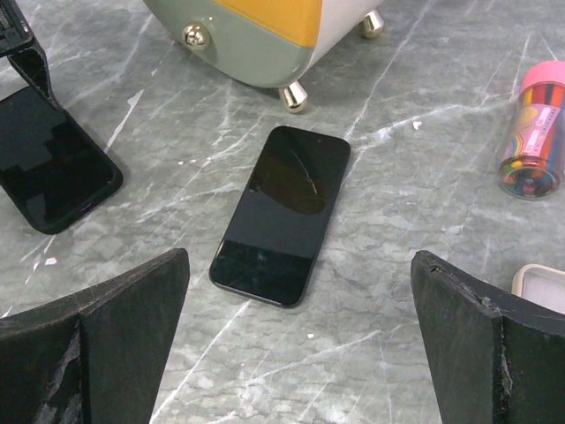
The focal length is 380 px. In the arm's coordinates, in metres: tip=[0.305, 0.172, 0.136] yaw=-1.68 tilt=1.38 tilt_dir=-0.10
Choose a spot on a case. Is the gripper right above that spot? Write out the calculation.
Case: pixel (261, 39)
Going straight down, the gripper lands at: (312, 329)
Gap right in the picture ≈ -0.034 m
Gap up in the picture ≈ 0.184 m
Picture right, in the arm's axes = (cos(yaw), sin(yaw)) = (cos(-1.68), sin(-1.68)) = (-0.109, -0.994)
Picture up, in the arm's axes = (-sin(yaw), cos(yaw)) = (0.994, -0.109)
Move = gap right * picture right + gap up * picture up = -0.034 * (-0.109, -0.994) + 0.184 * (0.994, -0.109) = (0.187, 0.014) m
Goal = tip + move = (0.305, 0.172) + (0.187, 0.014) = (0.492, 0.186) m
Length of the move = sqrt(0.187^2 + 0.014^2) = 0.188 m
Lined up (within 0.02 m)? 0.188 >= 0.02, so no
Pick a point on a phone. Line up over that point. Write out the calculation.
Phone: pixel (272, 242)
Going straight down, the gripper lands at: (312, 329)
Gap right in the picture ≈ -0.030 m
Gap up in the picture ≈ 0.061 m
Picture right, in the arm's axes = (cos(yaw), sin(yaw)) = (cos(-1.68), sin(-1.68)) = (-0.109, -0.994)
Picture up, in the arm's axes = (-sin(yaw), cos(yaw)) = (0.994, -0.109)
Move = gap right * picture right + gap up * picture up = -0.030 * (-0.109, -0.994) + 0.061 * (0.994, -0.109) = (0.064, 0.023) m
Goal = tip + move = (0.305, 0.172) + (0.064, 0.023) = (0.369, 0.195) m
Length of the move = sqrt(0.064^2 + 0.023^2) = 0.068 m
Lined up to begin with (within 0.02 m)? 0.068 >= 0.02, so no
